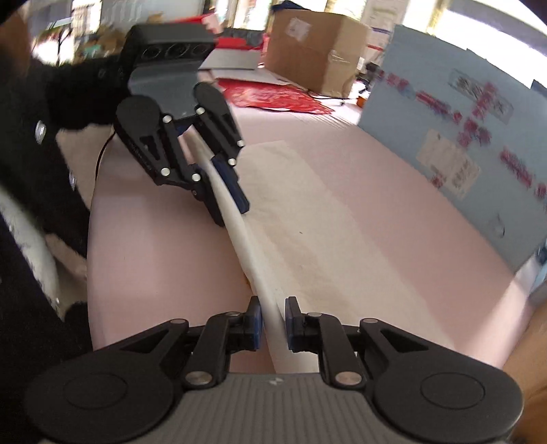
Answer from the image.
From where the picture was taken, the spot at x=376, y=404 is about 5 centimetres away.
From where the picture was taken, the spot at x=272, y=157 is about 35 centimetres away.
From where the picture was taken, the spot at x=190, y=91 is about 22 centimetres away.
